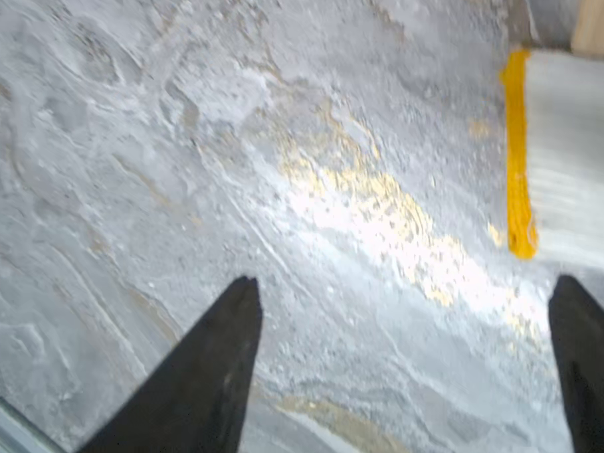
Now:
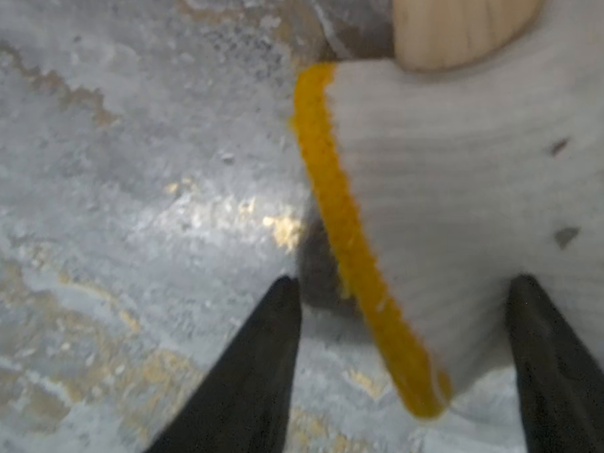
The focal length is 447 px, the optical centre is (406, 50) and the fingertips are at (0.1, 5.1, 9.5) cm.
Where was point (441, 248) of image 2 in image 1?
[561, 160]
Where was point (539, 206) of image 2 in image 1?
out of view
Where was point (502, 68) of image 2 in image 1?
out of view
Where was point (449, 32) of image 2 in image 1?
[602, 38]
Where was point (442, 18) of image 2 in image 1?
[600, 30]
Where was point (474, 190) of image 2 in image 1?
[588, 132]
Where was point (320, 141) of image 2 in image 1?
[517, 87]
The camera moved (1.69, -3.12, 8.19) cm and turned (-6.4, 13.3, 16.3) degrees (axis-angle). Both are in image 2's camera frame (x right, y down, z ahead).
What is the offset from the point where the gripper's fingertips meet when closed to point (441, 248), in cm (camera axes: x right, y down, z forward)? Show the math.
Same point in image 1: (561, 160)
Lens distortion: small
Without the rotation = (561, 160) rotated by (6.4, -13.3, -16.3) degrees = (467, 74)
Parallax in y = 74 - 248 = -174 px
Pixels from centre = 74 - 50 = 24 px
Depth = (focal length * move down - pixels from centre * move ahead) / parallax = (447 * (-3.12) - 24 * 8.19) / (-174) = (-1394.64 - 196.56) / (-174) = -1591.2 / (-174) = 9.1 cm
Right of the camera ~ 0.7 cm
Down from the camera ~ 3.8 cm
Offset = (right, down, depth) - fingertips = (0.7, 3.8, 9.1) - (0.1, 5.1, 9.5) = (0.6, -1.3, -0.4) cm
If I closed now, would that point be between the fingertips? maybe
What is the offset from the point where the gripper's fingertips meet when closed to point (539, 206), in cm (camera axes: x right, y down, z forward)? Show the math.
Same point in image 1: out of view, so can't triangulate
Depth by eye ~ 8.3 cm
Right of the camera ~ 2.5 cm
Down from the camera ~ 2.7 cm
Offset = (right, down, depth) - fingertips = (2.5, 2.7, 8.3) - (0.1, 5.1, 9.5) = (2.4, -2.4, -1.2) cm
If I closed now, would that point be between the fingertips? no
